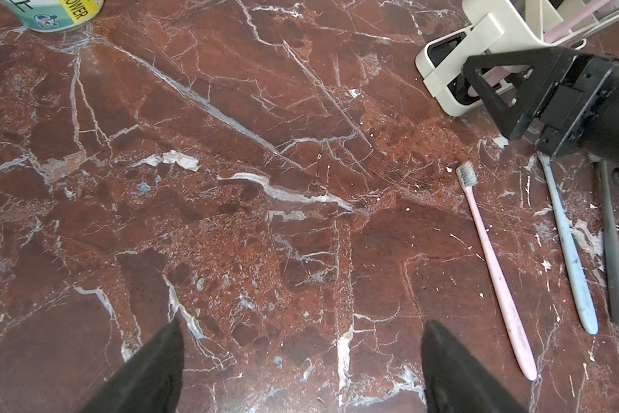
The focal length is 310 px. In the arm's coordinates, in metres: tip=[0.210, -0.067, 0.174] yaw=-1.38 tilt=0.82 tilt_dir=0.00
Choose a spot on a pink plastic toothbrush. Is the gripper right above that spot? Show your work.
Pink plastic toothbrush: at (590, 7)
Spot straight below the gripper: (259, 300)
Gap right in the image: about 0.233 m
Gap up in the image: about 0.198 m
Image right, in the arm's axes = (cos(yaw), sin(yaw)) = (cos(-1.38), sin(-1.38)) = (0.190, -0.982)
Image up, in the arm's axes = (-sin(yaw), cos(yaw)) = (0.982, 0.190)
Move = gap right * image right + gap up * image up = 0.233 * (0.190, -0.982) + 0.198 * (0.982, 0.190) = (0.239, -0.191) m
Goal = tip + move = (0.210, -0.067) + (0.239, -0.191) = (0.449, -0.258) m
Distance to move = sqrt(0.239^2 + (-0.191)^2) = 0.306 m
Lined up (within 0.02 m)? 0.306 >= 0.02, so no
